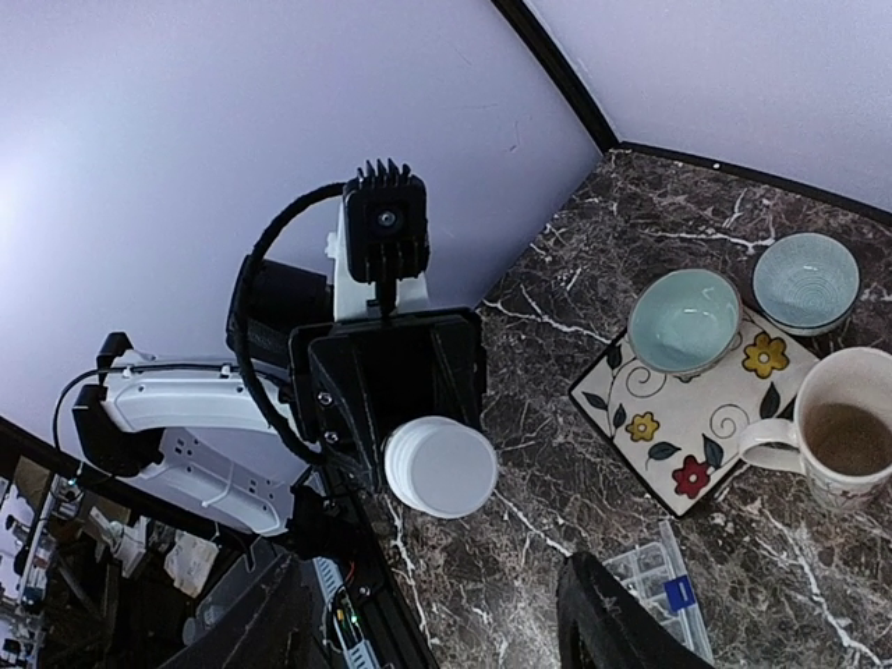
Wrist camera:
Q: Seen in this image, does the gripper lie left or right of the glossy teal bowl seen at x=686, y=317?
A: Left.
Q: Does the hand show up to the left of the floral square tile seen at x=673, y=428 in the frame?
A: Yes.
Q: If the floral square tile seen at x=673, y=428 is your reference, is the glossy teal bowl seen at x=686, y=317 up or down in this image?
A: Up.
